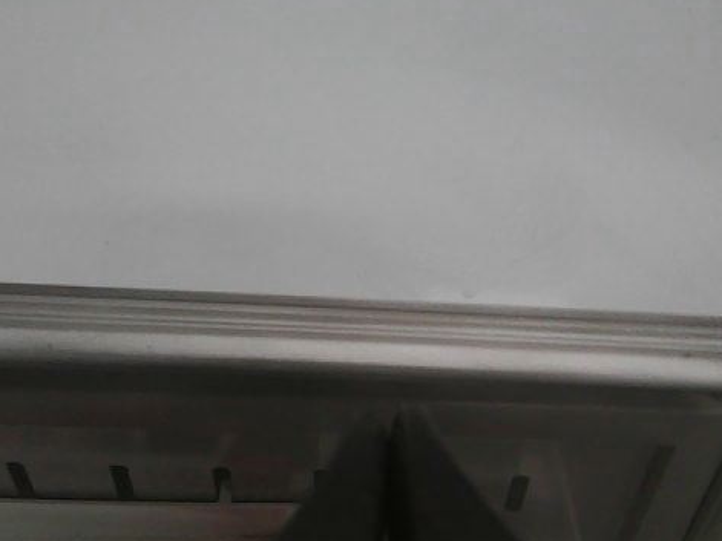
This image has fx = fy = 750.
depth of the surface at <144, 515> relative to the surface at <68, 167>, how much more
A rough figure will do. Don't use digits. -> five inches
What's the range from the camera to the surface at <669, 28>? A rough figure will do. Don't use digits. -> eight inches
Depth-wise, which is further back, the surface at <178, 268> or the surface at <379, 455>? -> the surface at <178, 268>
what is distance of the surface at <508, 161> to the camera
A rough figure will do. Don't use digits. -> eight inches
